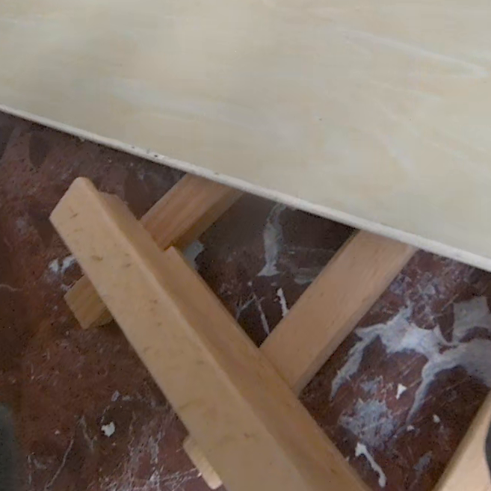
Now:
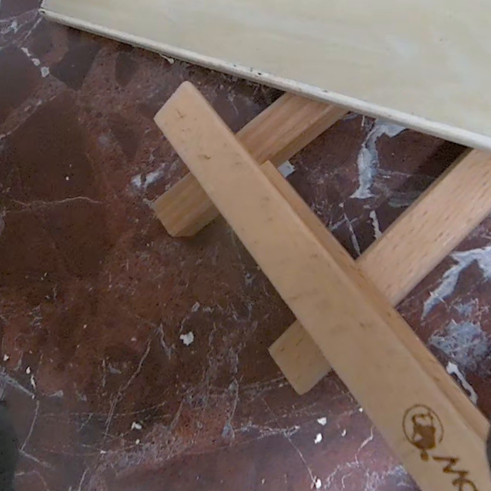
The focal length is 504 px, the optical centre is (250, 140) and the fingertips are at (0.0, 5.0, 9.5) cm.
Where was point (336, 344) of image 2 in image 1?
[223, 456]
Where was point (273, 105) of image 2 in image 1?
[178, 184]
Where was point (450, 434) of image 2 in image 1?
out of view
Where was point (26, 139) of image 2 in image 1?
out of view
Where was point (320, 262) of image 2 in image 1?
[206, 369]
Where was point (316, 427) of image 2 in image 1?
out of view
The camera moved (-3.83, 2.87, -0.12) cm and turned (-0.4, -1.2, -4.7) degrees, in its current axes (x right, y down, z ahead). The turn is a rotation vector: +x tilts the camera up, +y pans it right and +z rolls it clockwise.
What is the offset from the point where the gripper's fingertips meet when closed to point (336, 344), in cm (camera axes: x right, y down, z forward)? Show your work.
Match in image 1: (223, 456)
Lens distortion: small
With the camera's turn undone = (223, 456) rotated by (0.4, 1.2, 4.7) degrees = (208, 448)
Parallax in x = 208 - 336 = -128 px
Pixels from centre = 208 - 250 = -42 px
Depth = (focal length * move right - pixels from centre * move ahead) / parallax = (504 * (-3.83) - (-42) * (-0.12)) / (-128) = (-1930.32 - 5.04) / (-128) = -1935.36 / (-128) = 15.1 cm
Right of the camera ≈ 2.6 cm
Down from the camera ≈ 5.8 cm
Offset = (right, down, depth) - fingertips = (2.6, 5.8, 15.1) - (0.0, 5.0, 9.5) = (2.6, 0.8, 5.6) cm
Between the fingers? no
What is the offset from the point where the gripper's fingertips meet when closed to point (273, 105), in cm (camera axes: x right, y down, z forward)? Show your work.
Match in image 1: (178, 184)
Lens distortion: small
With the camera's turn undone = (178, 184) rotated by (0.4, 1.2, 4.7) degrees = (186, 175)
Parallax in x = 186 - 273 = -87 px
Pixels from centre = 186 - 250 = -64 px
Depth = (focal length * move right - pixels from centre * move ahead) / parallax = (504 * (-3.83) - (-64) * (-0.12)) / (-87) = (-1930.32 - 7.68) / (-87) = -1938 / (-87) = 22.3 cm
Right of the camera = (x - centre x) * depth / focal length = (273 - 250) * 22.3 / 504 = 1.0 cm
Down from the camera = (y - centre y) * depth / focal length = (105 - 140) * 22.3 / 504 = -1.5 cm
Offset = (right, down, depth) - fingertips = (1.0, -1.5, 22.3) - (0.0, 5.0, 9.5) = (1.0, -6.5, 12.8) cm
Between the fingers? no
